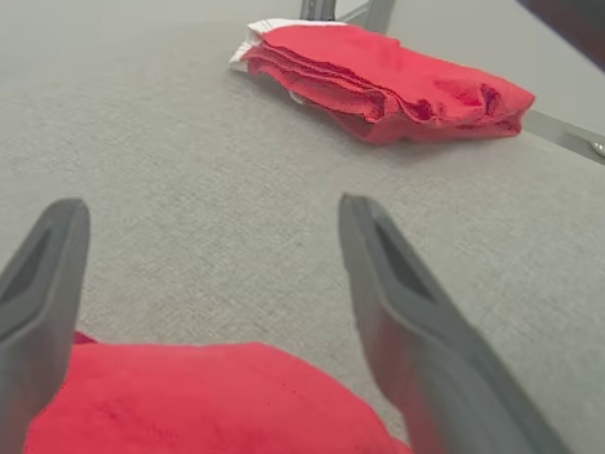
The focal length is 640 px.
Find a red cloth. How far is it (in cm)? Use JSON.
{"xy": [400, 96], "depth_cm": 37.2}
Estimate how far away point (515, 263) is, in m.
0.326
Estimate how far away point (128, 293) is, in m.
0.275
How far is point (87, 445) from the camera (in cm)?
17.9
